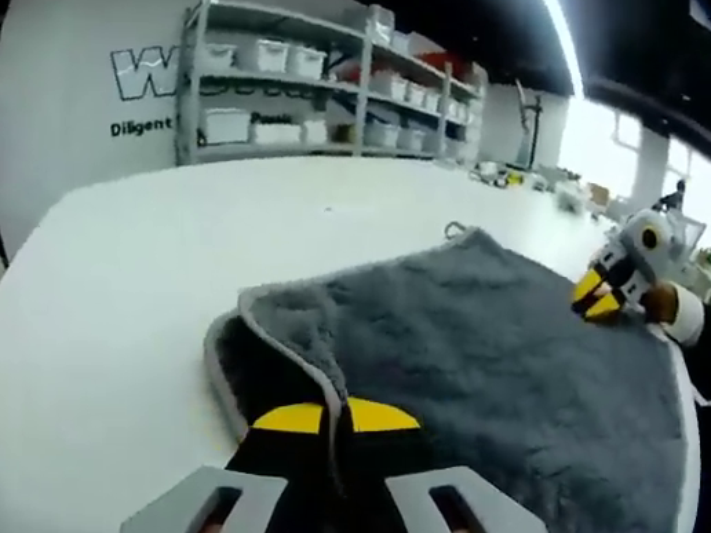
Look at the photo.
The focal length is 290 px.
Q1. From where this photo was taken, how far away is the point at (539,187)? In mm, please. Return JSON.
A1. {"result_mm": 1395}

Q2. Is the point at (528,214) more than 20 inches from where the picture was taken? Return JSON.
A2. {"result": true}

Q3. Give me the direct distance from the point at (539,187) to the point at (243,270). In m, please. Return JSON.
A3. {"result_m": 1.689}

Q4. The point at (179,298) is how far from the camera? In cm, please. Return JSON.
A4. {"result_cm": 20.8}

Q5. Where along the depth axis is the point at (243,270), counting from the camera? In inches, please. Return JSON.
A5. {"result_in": 10.3}

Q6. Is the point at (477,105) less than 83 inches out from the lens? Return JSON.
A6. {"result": false}

